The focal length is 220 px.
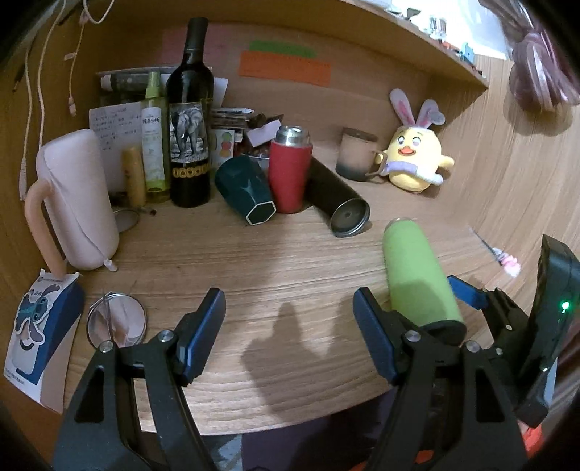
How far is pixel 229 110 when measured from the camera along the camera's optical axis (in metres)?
0.337

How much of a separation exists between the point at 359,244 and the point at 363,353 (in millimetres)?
167

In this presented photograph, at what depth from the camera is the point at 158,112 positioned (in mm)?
248

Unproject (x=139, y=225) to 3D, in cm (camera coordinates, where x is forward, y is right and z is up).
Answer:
(27.9, -22.6, 1.7)

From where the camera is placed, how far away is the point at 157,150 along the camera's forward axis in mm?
284

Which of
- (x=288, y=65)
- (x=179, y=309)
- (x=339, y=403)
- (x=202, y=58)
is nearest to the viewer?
(x=339, y=403)

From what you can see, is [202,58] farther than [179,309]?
Yes

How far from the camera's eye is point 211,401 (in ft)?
0.405

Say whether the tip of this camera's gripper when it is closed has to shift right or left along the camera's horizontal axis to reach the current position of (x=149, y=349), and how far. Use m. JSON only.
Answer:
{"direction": "left", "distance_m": 0.053}

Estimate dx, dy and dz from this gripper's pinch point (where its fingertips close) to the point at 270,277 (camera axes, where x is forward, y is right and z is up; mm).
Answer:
(107, -20, -10)

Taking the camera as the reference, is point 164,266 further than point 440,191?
No

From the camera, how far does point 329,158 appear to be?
55.6cm

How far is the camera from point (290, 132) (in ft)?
0.925

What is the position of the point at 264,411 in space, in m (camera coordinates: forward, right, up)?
(0.124, -0.018, -0.128)

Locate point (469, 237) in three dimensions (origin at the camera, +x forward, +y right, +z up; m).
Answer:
(0.382, 0.406, -0.002)

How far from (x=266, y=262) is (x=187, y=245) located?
4.10 inches

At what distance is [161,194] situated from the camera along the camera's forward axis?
0.328 m

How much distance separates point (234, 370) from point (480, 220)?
576 mm

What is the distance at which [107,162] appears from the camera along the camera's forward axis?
0.858 ft

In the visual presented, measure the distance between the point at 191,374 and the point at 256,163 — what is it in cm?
30.3

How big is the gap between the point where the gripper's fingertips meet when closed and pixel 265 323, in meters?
0.078

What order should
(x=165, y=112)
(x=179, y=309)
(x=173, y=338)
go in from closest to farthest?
(x=173, y=338), (x=179, y=309), (x=165, y=112)

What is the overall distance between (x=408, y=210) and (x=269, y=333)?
398 mm

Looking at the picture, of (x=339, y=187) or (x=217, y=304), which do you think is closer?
(x=217, y=304)

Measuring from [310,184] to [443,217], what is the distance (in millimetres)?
346

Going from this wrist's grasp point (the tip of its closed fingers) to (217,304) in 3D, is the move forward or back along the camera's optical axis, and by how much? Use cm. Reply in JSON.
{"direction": "back", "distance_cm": 2.9}

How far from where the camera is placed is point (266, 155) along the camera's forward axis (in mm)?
409
